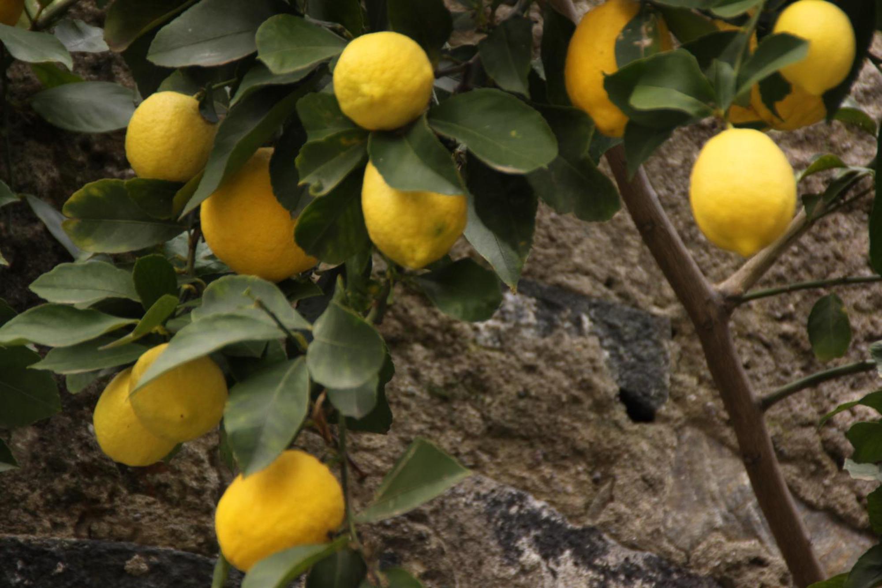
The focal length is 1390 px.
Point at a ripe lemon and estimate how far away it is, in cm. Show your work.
Position in the image: (252, 225)
Edges: (233, 176), (277, 280)
Apparent size = sqrt((277 - 233)^2 + (280 - 176)^2) = 113 px
Real size: about 6.7 cm
Distance = focal length * real size / apparent size = 1390 * 6.7 / 113 = 82.4 cm
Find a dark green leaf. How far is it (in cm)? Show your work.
Position in the image: (500, 219)
Edges: (489, 168), (514, 288)
Apparent size = sqrt((514 - 489)^2 + (288 - 168)^2) = 123 px
Real size: about 7.0 cm
Distance = focal length * real size / apparent size = 1390 * 7.0 / 123 = 79.1 cm
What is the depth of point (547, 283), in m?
1.269
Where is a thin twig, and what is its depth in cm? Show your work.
Position in the image: (815, 381)
Edges: (759, 402), (874, 361)
Apparent size = sqrt((874 - 759)^2 + (402 - 361)^2) = 122 px
Real size: about 9.1 cm
Distance = focal length * real size / apparent size = 1390 * 9.1 / 122 = 103.7 cm
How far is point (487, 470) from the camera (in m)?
1.200
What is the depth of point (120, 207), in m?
0.887
